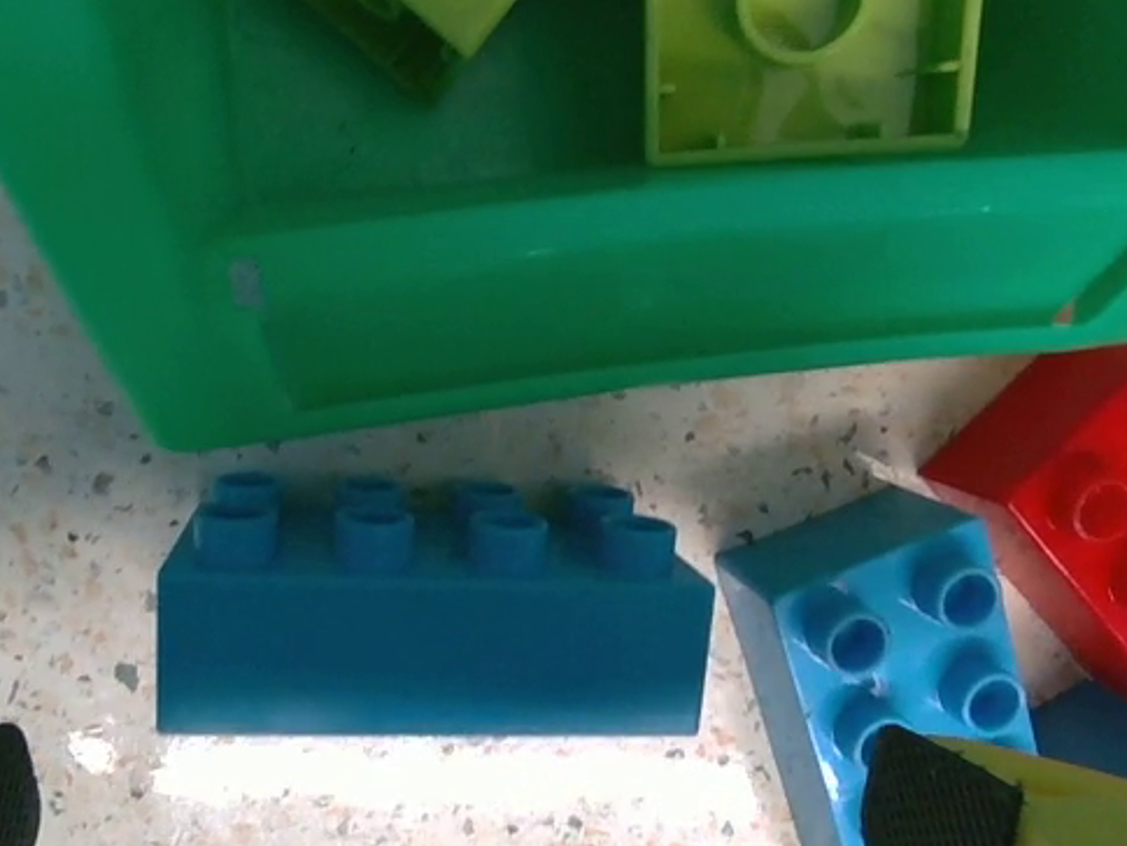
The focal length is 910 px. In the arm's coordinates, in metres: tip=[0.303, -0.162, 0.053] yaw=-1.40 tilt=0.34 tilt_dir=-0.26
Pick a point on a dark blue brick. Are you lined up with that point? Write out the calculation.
Dark blue brick: at (434, 623)
Spot straight below the gripper: (436, 728)
Offset right in the image ≈ 0.000 m
Offset up in the image ≈ 0.012 m
Image right, in the arm's axes = (cos(yaw), sin(yaw)) = (cos(-1.40), sin(-1.40)) = (0.170, -0.985)
Image up, in the arm's axes = (-sin(yaw), cos(yaw)) = (0.985, 0.170)
Move = offset right * image right + offset up * image up = 0.000 * (0.170, -0.985) + 0.012 * (0.985, 0.170) = (0.012, 0.002) m
Goal = tip + move = (0.303, -0.162) + (0.012, 0.002) = (0.315, -0.160) m
Distance to move = sqrt(0.012^2 + 0.002^2) = 0.012 m
Lined up (within 0.02 m)? 0.012 < 0.02, so yes
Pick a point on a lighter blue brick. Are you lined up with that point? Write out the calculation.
Lighter blue brick: at (881, 681)
Spot straight below the gripper: (436, 728)
Offset right in the image ≈ 0.063 m
Offset up in the image ≈ -0.004 m
Image right, in the arm's axes = (cos(yaw), sin(yaw)) = (cos(-1.40), sin(-1.40)) = (0.170, -0.985)
Image up, in the arm's axes = (-sin(yaw), cos(yaw)) = (0.985, 0.170)
Move = offset right * image right + offset up * image up = 0.063 * (0.170, -0.985) + (-0.004) * (0.985, 0.170) = (0.007, -0.063) m
Goal = tip + move = (0.303, -0.162) + (0.007, -0.063) = (0.310, -0.225) m
Distance to move = sqrt(0.007^2 + (-0.063)^2) = 0.063 m
Lined up (within 0.02 m)? 0.063 >= 0.02, so no
